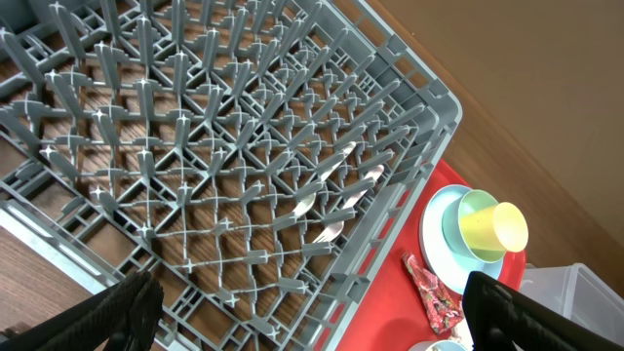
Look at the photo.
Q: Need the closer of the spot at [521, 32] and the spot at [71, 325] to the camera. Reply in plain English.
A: That would be the spot at [71, 325].
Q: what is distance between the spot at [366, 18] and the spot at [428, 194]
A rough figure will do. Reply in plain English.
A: My estimate is 12in.
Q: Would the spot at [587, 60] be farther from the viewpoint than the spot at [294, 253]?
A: yes
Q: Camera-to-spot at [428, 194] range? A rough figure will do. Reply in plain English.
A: 21in.
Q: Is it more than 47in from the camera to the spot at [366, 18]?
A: no
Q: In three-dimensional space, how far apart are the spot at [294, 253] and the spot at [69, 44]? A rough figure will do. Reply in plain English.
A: I get 14in.
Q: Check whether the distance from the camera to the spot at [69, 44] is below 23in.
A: yes
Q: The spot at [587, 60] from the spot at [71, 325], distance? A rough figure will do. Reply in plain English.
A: Estimated: 27in.
